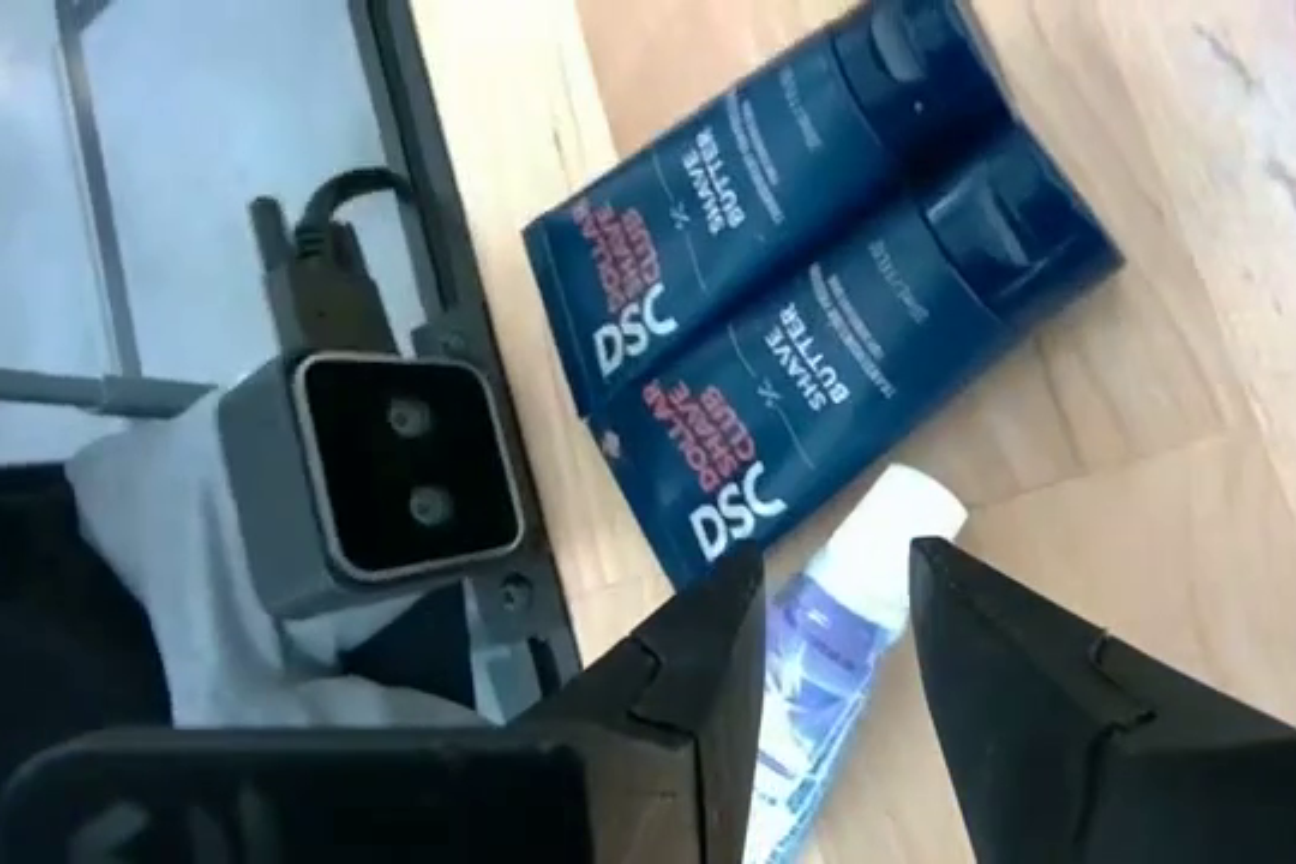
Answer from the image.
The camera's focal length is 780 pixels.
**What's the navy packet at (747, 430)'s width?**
around 3.2cm

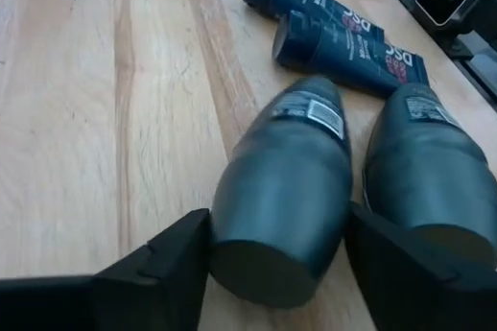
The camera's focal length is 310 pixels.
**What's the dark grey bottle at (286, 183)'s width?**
around 4.1cm

